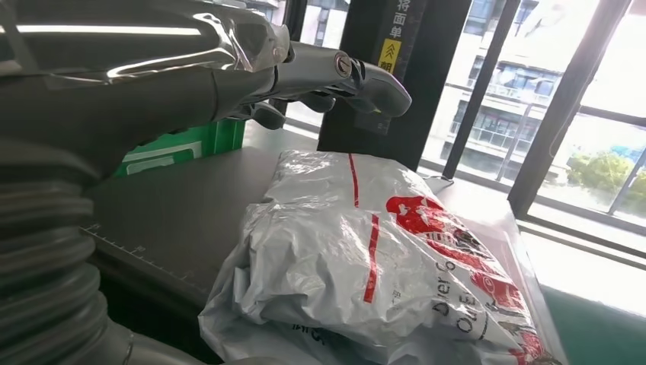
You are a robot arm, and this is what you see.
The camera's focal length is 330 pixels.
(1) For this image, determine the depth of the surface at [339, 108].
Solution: 18.3 in.
